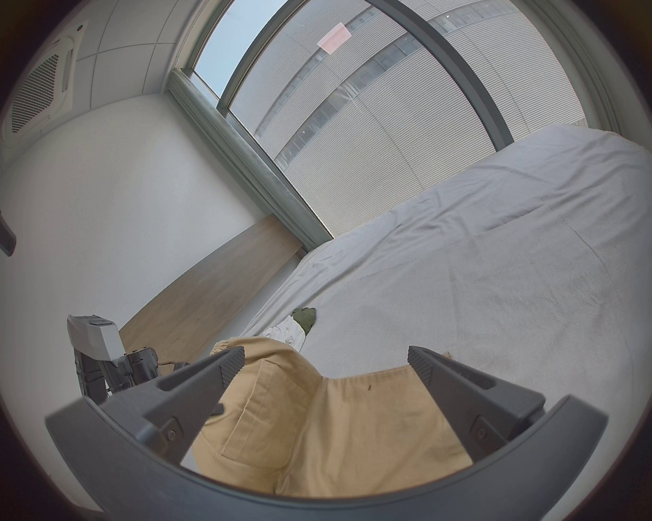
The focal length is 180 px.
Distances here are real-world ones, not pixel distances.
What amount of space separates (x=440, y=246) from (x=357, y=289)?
262 mm

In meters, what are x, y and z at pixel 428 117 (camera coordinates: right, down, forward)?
(0.606, -0.838, 0.753)

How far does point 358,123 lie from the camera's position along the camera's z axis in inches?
37.21

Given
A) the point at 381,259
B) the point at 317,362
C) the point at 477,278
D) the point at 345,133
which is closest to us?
the point at 477,278

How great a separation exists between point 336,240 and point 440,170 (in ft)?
2.742

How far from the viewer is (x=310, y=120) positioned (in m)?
1.048

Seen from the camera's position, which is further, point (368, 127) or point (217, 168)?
point (217, 168)

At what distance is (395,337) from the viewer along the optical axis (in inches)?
11.59

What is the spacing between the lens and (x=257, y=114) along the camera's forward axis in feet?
3.769

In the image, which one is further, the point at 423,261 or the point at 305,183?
the point at 305,183

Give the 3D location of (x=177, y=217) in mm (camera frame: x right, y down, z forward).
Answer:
(-1013, -302, 967)

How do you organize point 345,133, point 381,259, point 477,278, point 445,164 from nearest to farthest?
point 477,278
point 381,259
point 445,164
point 345,133

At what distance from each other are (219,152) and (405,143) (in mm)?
1476

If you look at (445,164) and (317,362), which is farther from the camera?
(445,164)

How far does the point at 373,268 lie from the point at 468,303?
1.094ft

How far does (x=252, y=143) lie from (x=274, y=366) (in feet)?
5.433

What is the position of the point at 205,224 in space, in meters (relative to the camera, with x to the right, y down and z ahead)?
(-0.857, -0.263, 1.103)

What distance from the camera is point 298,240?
152.8 centimetres

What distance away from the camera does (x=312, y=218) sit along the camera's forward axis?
1389 mm

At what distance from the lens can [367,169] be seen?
1.094 m

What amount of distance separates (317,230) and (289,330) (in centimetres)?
101.5

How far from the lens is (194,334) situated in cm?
78.0

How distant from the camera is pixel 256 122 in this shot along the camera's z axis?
1.198 metres
